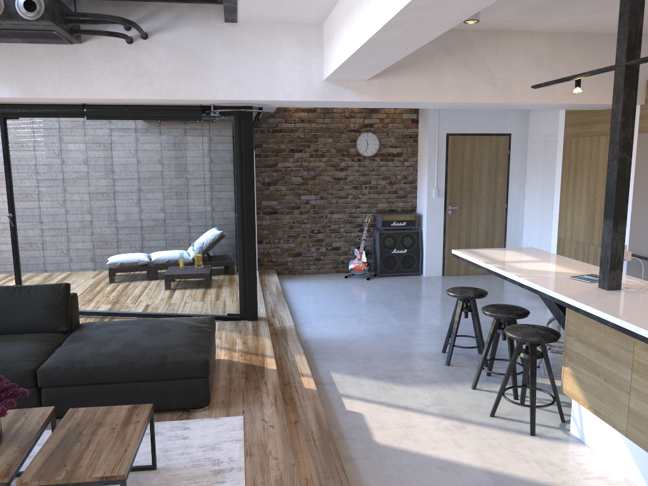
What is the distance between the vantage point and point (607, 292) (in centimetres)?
362

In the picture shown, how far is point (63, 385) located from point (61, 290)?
877 millimetres

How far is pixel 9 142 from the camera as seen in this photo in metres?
5.60

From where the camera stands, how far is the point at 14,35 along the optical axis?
13.3 ft

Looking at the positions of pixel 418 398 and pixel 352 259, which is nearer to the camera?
pixel 418 398

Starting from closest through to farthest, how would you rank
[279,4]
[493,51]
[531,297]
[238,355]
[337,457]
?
1. [337,457]
2. [279,4]
3. [238,355]
4. [493,51]
5. [531,297]

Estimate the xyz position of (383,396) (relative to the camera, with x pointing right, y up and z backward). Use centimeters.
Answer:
(44, -109, -422)

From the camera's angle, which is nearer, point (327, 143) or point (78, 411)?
point (78, 411)

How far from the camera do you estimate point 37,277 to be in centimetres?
580

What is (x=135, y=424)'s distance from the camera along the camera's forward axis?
260cm

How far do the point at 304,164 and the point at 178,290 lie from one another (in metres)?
3.48

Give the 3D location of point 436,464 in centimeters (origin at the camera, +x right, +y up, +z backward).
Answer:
(66, -124, -327)

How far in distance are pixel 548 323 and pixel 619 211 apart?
1451mm

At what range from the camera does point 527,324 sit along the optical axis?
152 inches

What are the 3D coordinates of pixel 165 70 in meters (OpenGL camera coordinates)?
(-1.28, 1.47, -4.54)

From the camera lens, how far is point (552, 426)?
3736 millimetres

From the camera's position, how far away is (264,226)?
8467 millimetres

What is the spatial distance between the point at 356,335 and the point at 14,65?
3812 millimetres

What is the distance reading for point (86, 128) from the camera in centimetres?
547

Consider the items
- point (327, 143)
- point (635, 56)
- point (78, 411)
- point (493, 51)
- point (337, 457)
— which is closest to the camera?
point (78, 411)

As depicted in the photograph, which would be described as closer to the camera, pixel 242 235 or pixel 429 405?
pixel 429 405

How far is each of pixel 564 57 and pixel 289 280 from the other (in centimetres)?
475

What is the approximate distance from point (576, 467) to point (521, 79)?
3311 mm
